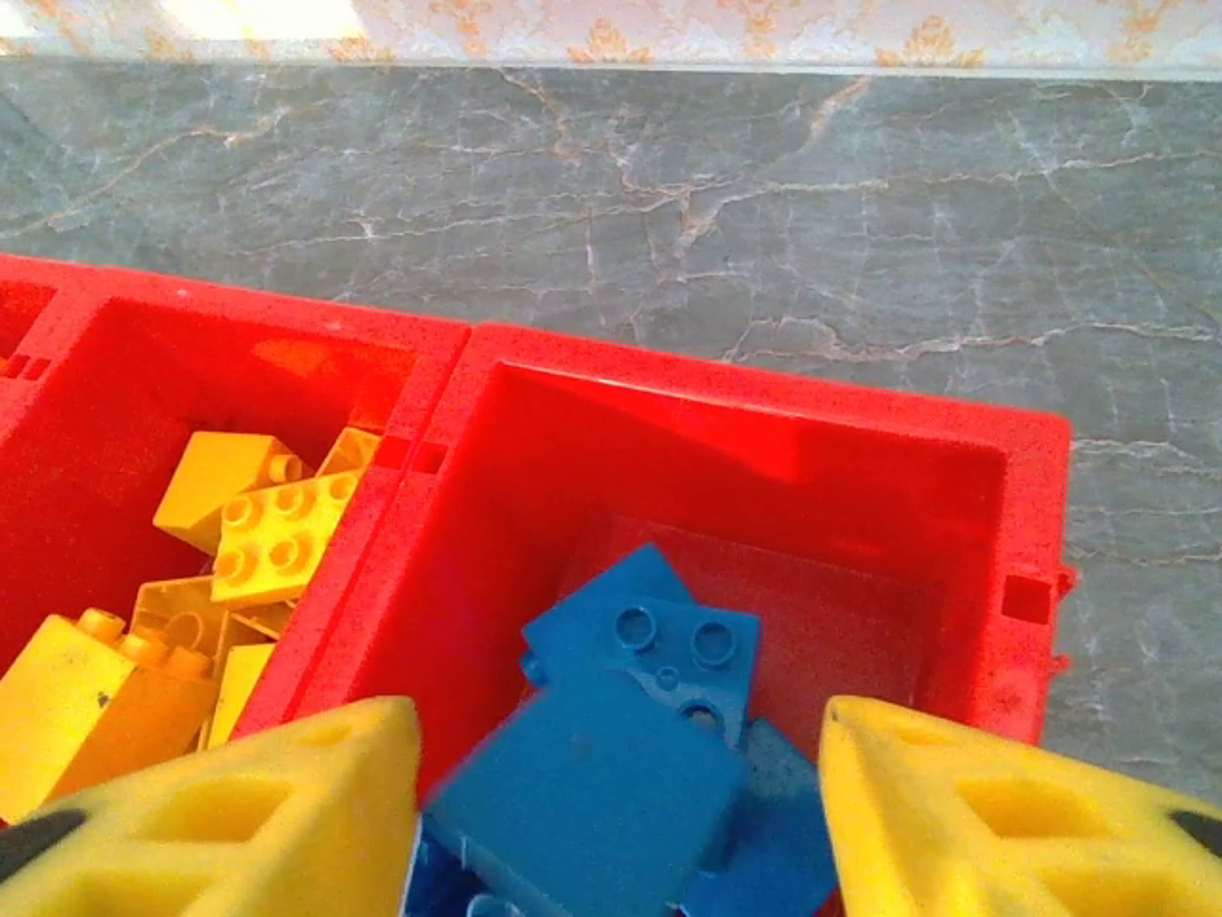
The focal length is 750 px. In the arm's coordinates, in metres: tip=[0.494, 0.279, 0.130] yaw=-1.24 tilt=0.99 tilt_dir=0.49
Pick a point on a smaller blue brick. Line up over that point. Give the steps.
Smaller blue brick: at (778, 874)
Going straight down, the gripper lands at: (671, 768)
Error right in the picture ~ 0.014 m
Error up in the picture ~ -0.015 m
Picture right, in the arm's axes = (cos(yaw), sin(yaw)) = (cos(-1.24), sin(-1.24)) = (0.325, -0.946)
Picture up, in the arm's axes = (-sin(yaw), cos(yaw)) = (0.946, 0.325)
Move = error right * picture right + error up * picture up = 0.014 * (0.325, -0.946) + (-0.015) * (0.946, 0.325) = (-0.010, -0.018) m
Goal = tip + move = (0.494, 0.279) + (-0.010, -0.018) = (0.484, 0.261) m
Distance to move = sqrt((-0.010)**2 + (-0.018)**2) = 0.021 m
Already lined up (within 0.02 m)? 0.021 >= 0.02, so no
